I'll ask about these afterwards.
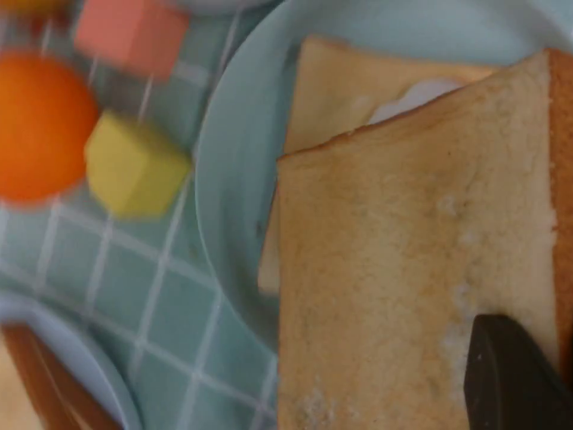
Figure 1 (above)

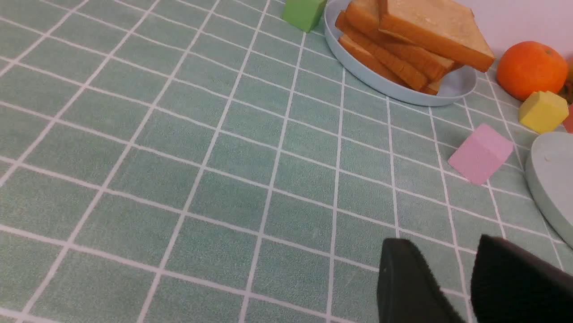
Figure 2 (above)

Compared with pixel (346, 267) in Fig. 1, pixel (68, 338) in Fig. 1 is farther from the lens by 153 millimeters.
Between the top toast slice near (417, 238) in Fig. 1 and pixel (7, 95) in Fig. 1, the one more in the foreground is the top toast slice near (417, 238) in Fig. 1.
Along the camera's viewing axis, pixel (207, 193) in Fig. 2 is 254 millimeters out.
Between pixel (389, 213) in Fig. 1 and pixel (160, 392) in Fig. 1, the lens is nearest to pixel (389, 213) in Fig. 1.
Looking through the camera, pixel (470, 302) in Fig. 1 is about 117 millimeters away.
